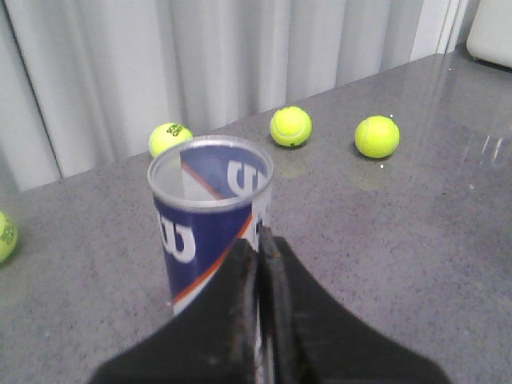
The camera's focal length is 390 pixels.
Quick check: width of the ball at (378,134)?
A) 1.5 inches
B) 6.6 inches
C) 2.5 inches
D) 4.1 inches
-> C
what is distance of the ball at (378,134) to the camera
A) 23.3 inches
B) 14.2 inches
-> A
